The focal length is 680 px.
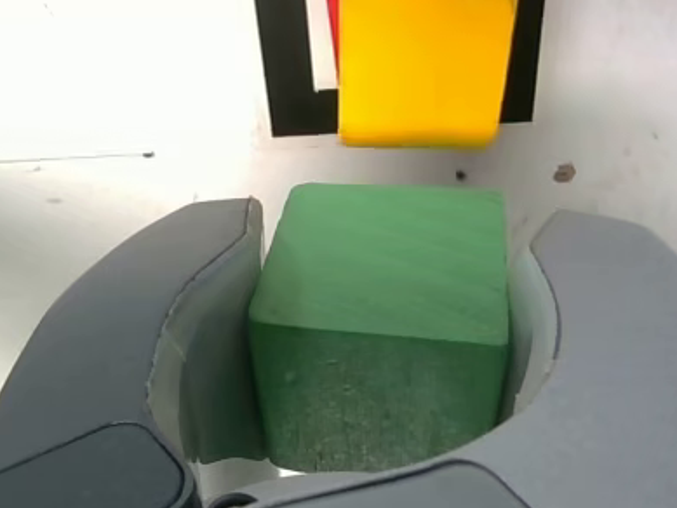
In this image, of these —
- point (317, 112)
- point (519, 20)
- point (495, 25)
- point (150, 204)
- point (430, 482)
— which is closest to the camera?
point (430, 482)

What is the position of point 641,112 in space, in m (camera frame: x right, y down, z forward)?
(0.108, -0.051, 0.259)

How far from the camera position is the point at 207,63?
0.253 m

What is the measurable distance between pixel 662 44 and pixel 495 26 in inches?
4.53

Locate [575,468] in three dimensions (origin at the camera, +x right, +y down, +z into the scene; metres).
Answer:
(0.021, 0.019, 0.063)

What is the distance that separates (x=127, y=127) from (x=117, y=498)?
22.6cm

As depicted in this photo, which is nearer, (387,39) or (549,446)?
(549,446)

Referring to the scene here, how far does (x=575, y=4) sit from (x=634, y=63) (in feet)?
0.102

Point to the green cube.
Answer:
(380, 322)

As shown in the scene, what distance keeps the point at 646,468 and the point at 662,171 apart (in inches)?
9.24

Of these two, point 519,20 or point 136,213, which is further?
point 136,213

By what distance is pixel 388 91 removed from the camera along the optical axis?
0.168 metres

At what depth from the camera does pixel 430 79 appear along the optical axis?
166 millimetres

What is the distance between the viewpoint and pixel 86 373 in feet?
0.261

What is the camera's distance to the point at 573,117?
261 millimetres

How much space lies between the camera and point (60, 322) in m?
0.088

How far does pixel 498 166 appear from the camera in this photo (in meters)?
0.274

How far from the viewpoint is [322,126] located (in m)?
0.266
